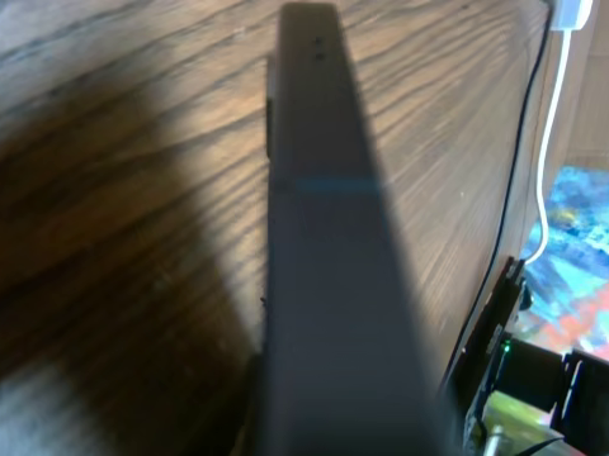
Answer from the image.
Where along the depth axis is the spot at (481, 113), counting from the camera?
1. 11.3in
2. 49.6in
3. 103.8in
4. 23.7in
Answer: 1
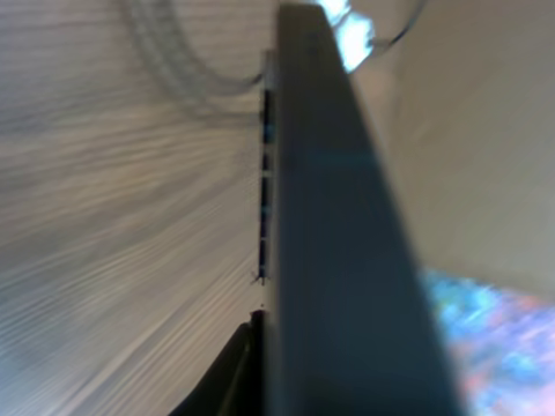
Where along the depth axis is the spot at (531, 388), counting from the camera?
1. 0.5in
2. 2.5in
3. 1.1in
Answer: 2
